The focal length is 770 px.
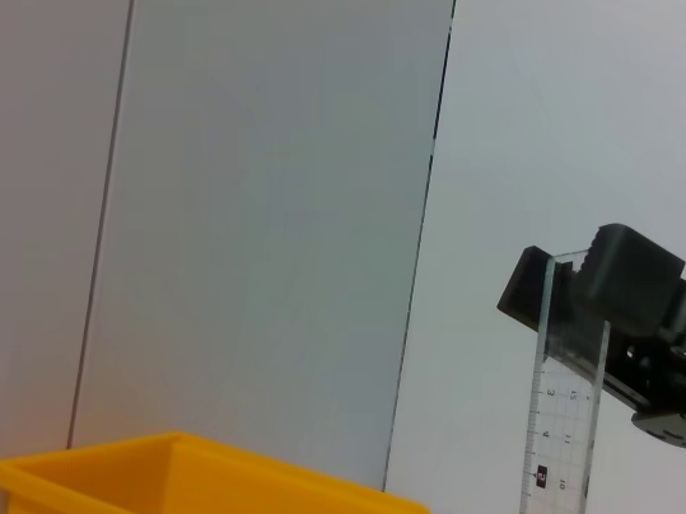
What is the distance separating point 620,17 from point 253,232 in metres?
0.40

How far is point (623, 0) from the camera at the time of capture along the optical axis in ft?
2.33

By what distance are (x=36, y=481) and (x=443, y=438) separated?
1.509 feet

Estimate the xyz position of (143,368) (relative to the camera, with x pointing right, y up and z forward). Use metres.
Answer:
(-0.125, -0.070, 0.484)

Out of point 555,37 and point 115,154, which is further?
point 555,37

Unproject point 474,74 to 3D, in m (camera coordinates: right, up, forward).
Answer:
(0.129, 0.180, 0.773)

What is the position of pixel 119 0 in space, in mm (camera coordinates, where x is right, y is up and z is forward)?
(-124, 142, 437)

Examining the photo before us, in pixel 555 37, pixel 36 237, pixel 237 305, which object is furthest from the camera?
pixel 555 37

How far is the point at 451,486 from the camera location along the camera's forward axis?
0.75 metres

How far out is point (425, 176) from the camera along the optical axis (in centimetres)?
78.7

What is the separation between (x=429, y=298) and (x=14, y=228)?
0.46 meters

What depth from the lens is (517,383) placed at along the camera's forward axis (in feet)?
2.39

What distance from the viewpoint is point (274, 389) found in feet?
1.99

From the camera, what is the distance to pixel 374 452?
765mm

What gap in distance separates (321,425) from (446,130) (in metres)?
0.32

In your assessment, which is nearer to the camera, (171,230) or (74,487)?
(74,487)

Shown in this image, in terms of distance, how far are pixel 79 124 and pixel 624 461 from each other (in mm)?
528

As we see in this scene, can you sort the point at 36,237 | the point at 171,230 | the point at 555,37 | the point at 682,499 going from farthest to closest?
the point at 555,37, the point at 682,499, the point at 171,230, the point at 36,237

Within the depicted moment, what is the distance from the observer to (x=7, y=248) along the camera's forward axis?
0.39m

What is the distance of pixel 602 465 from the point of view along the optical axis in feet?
2.26

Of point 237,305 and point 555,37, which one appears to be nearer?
point 237,305

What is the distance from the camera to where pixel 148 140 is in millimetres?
466

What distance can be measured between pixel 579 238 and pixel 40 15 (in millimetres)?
497
